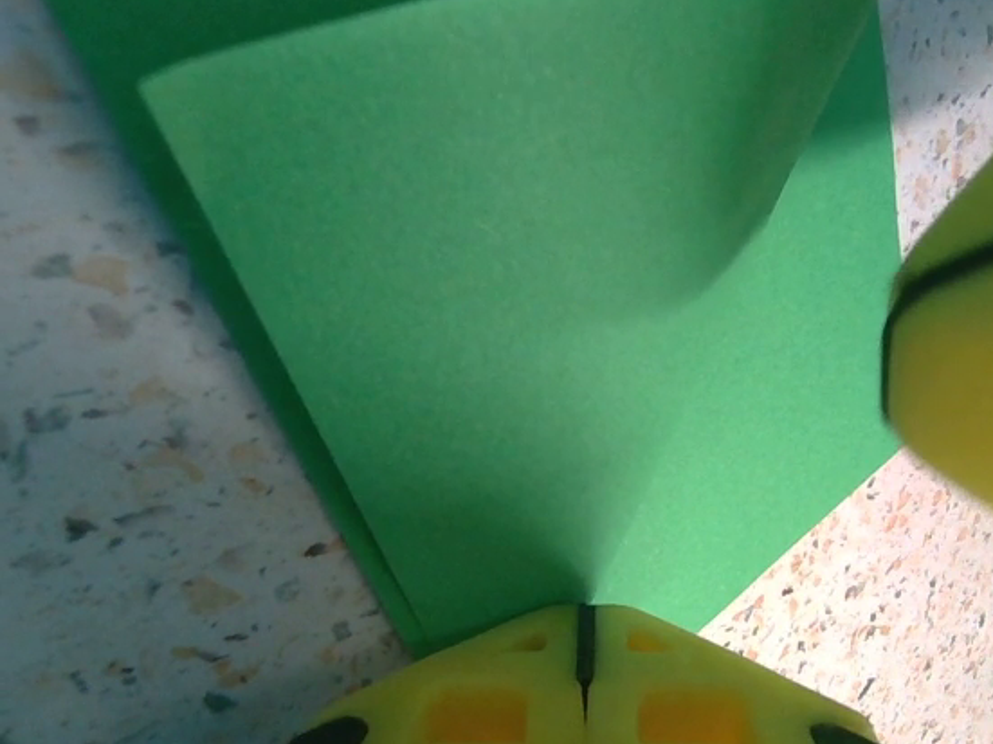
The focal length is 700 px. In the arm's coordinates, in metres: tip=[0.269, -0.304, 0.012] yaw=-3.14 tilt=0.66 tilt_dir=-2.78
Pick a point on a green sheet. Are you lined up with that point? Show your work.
Green sheet: pixel (471, 190)
Going straight down, the gripper lands at: (575, 635)
Error right in the image ≈ -0.014 m
Error up in the image ≈ 0.058 m
Image right, in the arm's axes = (cos(yaw), sin(yaw)) = (cos(-3.14), sin(-3.14)) = (-1.000, -0.002)
Image up, in the arm's axes = (-sin(yaw), cos(yaw)) = (0.002, -1.000)
Move = error right * image right + error up * image up = -0.014 * (-1.000, -0.002) + 0.058 * (0.002, -1.000) = (0.014, -0.058) m
New position = tip + move = (0.269, -0.304) + (0.014, -0.058) = (0.283, -0.362) m
Distance to move = sqrt(0.014^2 + (-0.058)^2) = 0.060 m
Lined up (within 0.02 m)? 0.060 >= 0.02, so no
